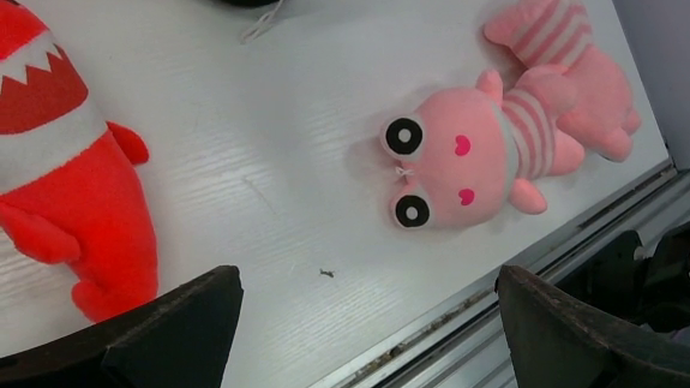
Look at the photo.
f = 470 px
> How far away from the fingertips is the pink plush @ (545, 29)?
40.0 centimeters
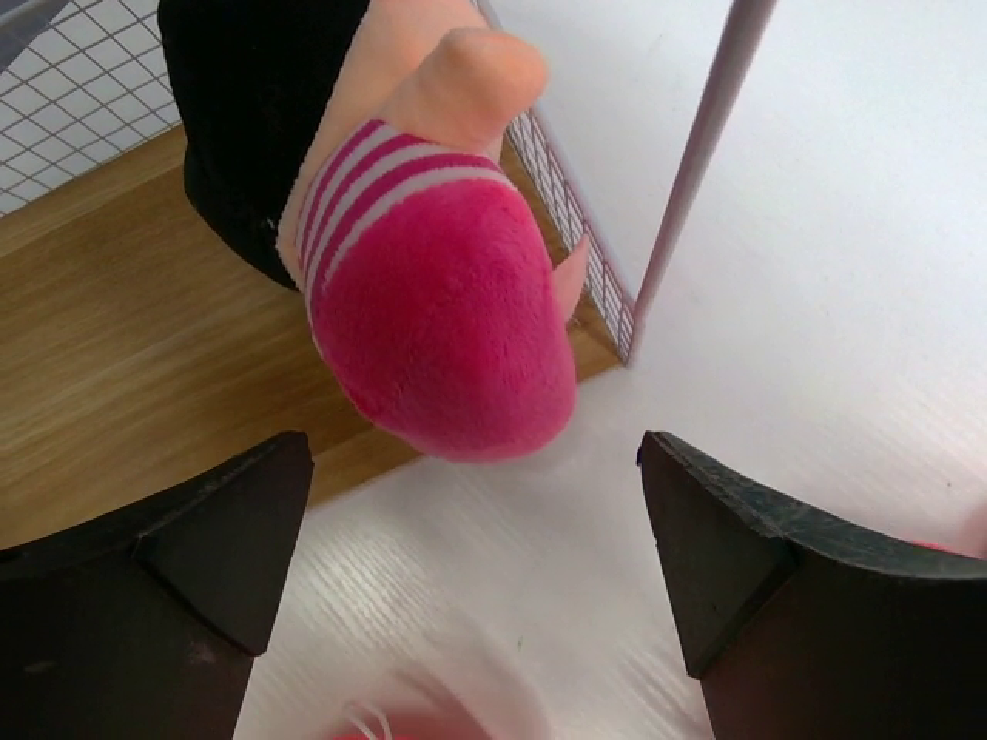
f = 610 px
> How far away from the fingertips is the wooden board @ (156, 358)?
17.8 centimeters
